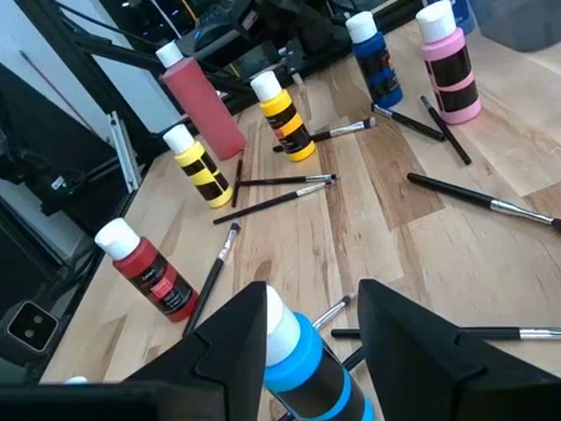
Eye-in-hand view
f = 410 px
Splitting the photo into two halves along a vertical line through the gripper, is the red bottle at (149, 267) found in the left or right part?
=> left
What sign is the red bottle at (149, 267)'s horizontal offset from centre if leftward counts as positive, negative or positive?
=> positive
